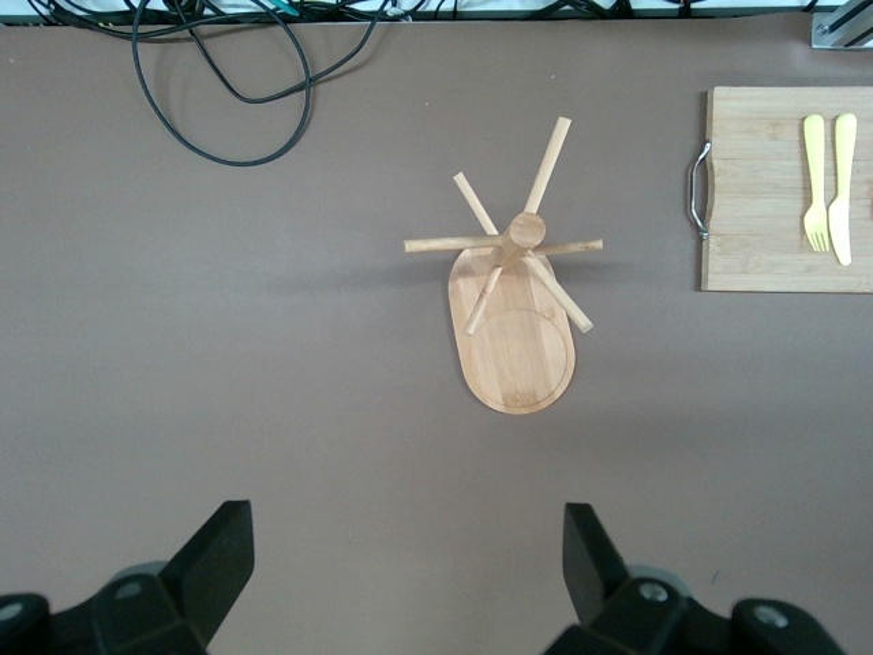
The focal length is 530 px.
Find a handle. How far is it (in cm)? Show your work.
Position in the image: (847, 123)
Endpoints: (845, 113), (845, 198)
Size in pixels = 198 - 113 = 85 px
Actual size ≈ 9.7 cm
Distance = focal length · actual size / size in pixels = 530 · 9.7 / 85 = 60.5 cm
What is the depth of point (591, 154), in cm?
64.2
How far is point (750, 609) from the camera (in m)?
0.10
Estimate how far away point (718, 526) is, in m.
0.66
